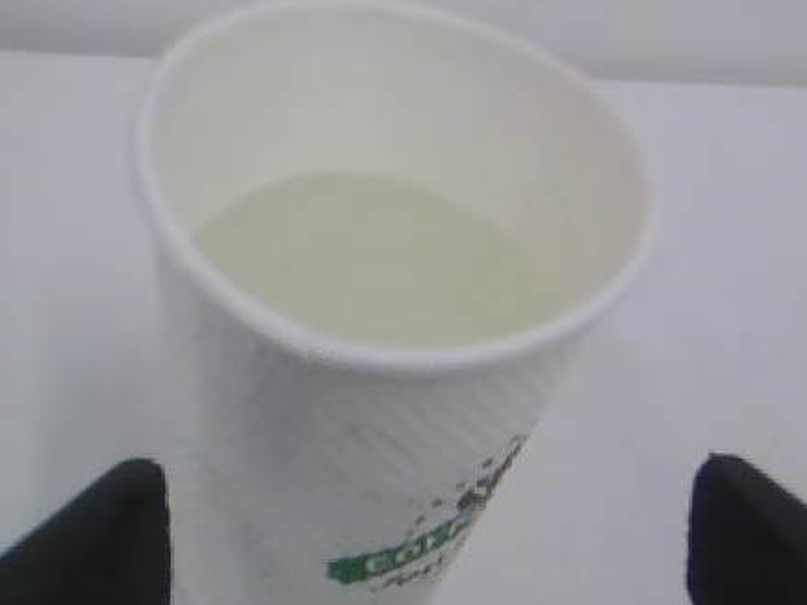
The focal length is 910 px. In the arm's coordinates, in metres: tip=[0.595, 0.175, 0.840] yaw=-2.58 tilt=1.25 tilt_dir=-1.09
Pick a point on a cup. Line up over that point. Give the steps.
Cup: at (377, 373)
Going straight down, the gripper lands at: (429, 525)
Error right in the picture ≈ -0.013 m
Error up in the picture ≈ 0.001 m
Picture right, in the arm's axes = (cos(yaw), sin(yaw)) = (cos(-2.58), sin(-2.58)) = (-0.846, -0.533)
Picture up, in the arm's axes = (-sin(yaw), cos(yaw)) = (0.533, -0.846)
Move = error right * picture right + error up * picture up = -0.013 * (-0.846, -0.533) + 0.001 * (0.533, -0.846) = (0.012, 0.006) m
Goal = tip + move = (0.595, 0.175) + (0.012, 0.006) = (0.607, 0.181) m
Distance to move = sqrt(0.012^2 + 0.006^2) = 0.013 m
Lined up already (within 0.02 m)? 0.013 < 0.02, so yes
